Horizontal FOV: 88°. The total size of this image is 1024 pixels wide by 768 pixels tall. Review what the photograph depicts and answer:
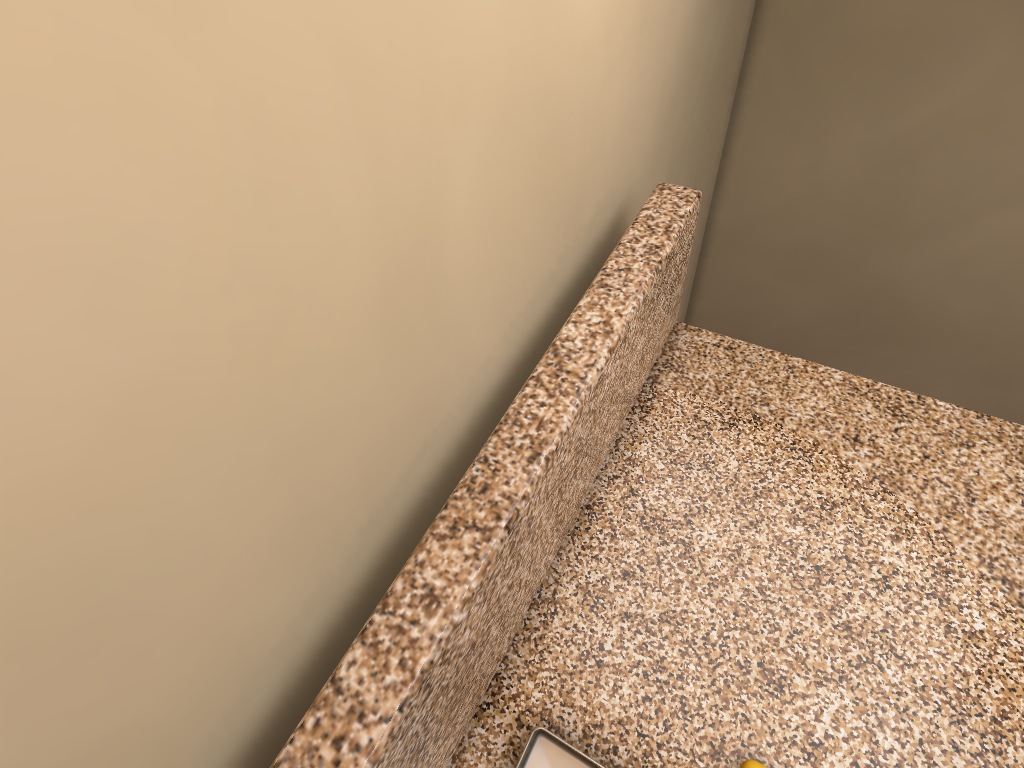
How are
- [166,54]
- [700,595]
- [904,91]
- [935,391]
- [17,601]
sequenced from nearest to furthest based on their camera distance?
[166,54]
[17,601]
[700,595]
[904,91]
[935,391]

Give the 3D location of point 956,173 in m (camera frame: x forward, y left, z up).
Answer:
(1.231, -1.036, 0.491)

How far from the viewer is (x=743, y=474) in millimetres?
779

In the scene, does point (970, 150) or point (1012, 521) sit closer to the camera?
point (1012, 521)

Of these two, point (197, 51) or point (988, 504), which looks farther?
point (988, 504)

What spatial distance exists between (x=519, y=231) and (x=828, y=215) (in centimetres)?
126.7

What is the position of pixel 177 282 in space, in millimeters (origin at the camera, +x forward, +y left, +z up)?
(262, 166, 50)

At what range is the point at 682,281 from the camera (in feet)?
2.860

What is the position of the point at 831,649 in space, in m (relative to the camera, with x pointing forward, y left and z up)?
(0.633, -0.383, -0.318)

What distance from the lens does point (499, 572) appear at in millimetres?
508

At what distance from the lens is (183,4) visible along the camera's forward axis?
0.732 feet

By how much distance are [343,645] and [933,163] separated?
5.137ft

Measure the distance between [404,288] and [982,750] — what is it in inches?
30.04

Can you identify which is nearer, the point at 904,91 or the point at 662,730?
the point at 662,730

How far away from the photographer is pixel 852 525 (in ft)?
2.356

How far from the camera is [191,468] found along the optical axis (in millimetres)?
306

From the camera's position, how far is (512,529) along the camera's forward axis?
19.54 inches

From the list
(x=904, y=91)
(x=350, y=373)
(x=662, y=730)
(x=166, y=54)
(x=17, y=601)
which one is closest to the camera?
(x=166, y=54)

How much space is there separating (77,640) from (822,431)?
0.883 metres

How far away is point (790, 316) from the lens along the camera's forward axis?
174.6cm

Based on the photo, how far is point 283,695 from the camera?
47.2 centimetres

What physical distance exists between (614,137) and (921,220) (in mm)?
1102

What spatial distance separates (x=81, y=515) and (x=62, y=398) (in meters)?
0.065
